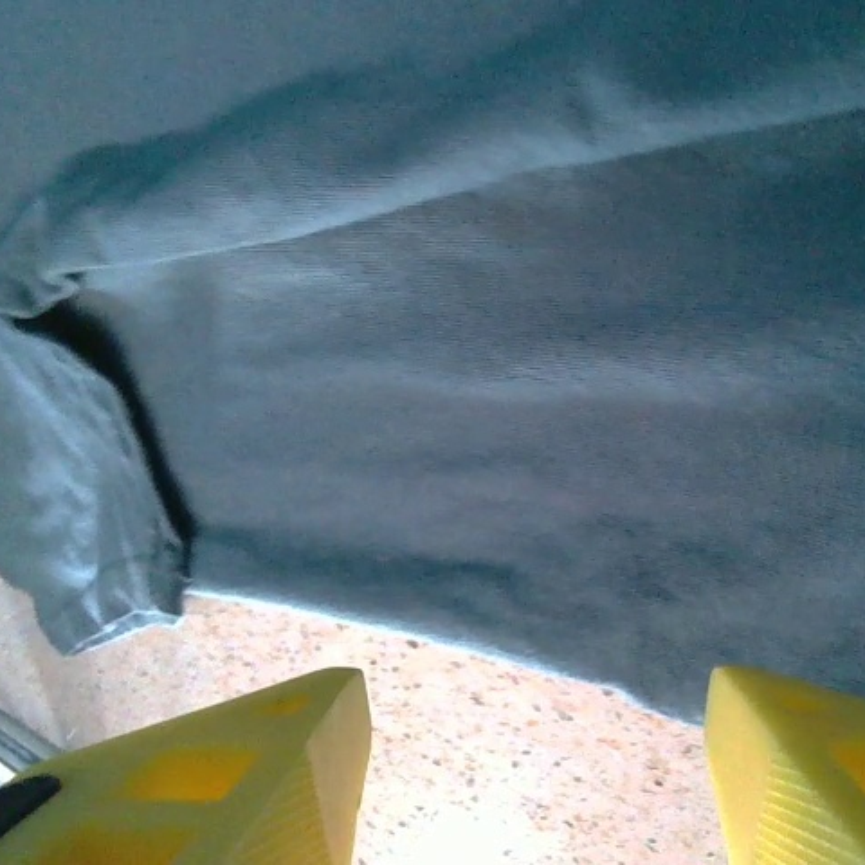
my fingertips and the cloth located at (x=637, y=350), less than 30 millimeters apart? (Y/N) N
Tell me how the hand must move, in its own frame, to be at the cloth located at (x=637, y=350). right 19 millimeters, up 30 millimeters, forward 55 millimeters
